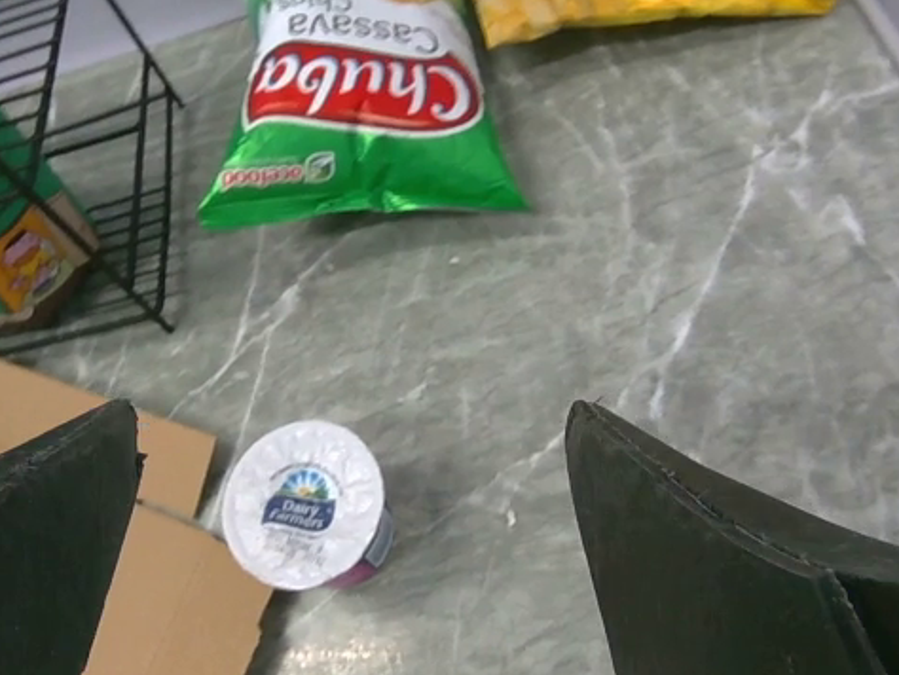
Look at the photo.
1. If the right half of the photo were blacked out, could you still see the yogurt cup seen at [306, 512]?
yes
2. Pulling the cardboard seen at [175, 645] toward the side edge of the photo it's closest to: left or right?
left
3. Someone directly behind the camera, looking where it looks, wants to face the yogurt cup. Should they turn right or left?
left
